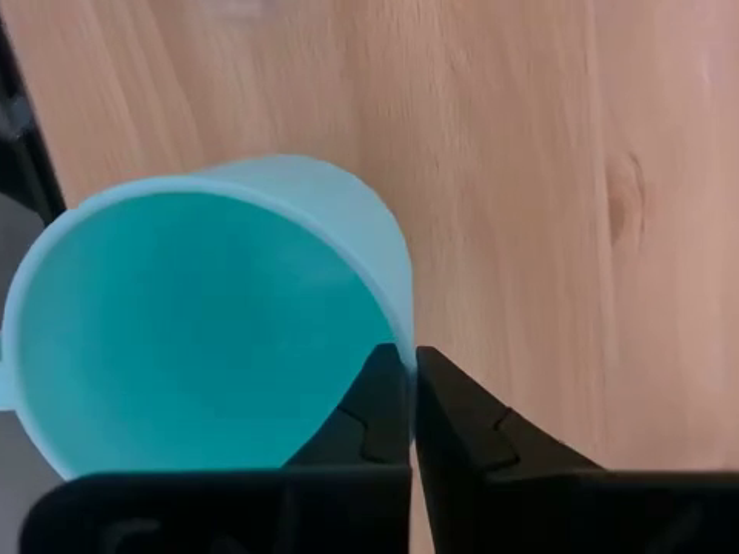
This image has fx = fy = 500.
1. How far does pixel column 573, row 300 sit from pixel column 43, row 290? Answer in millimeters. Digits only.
167
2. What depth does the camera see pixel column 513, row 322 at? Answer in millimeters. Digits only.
192
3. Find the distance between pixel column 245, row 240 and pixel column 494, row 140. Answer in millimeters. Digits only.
91
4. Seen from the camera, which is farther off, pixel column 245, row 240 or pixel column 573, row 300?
pixel column 573, row 300
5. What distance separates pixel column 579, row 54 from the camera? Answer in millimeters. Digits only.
164
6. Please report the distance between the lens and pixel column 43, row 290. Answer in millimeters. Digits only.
100
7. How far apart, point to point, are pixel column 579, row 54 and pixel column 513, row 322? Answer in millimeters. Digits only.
96
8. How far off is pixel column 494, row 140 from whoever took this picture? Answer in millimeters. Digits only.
173
